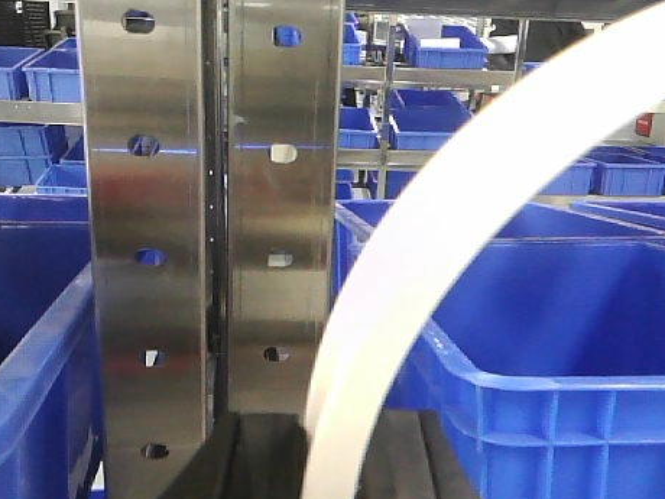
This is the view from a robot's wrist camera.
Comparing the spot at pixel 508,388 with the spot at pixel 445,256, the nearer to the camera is the spot at pixel 445,256.
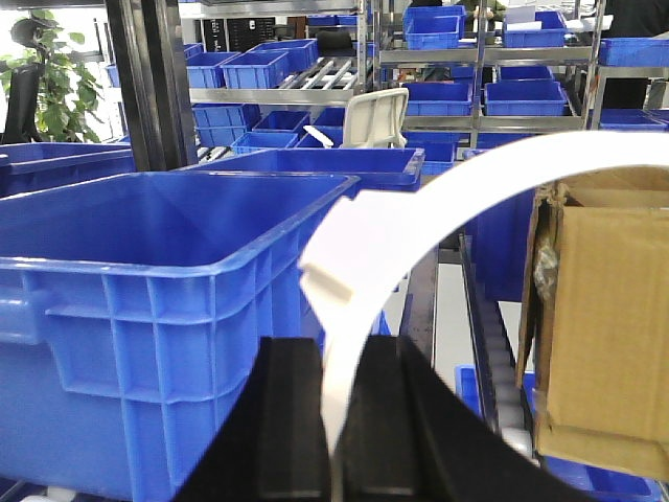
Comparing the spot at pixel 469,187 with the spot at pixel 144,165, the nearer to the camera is the spot at pixel 469,187.
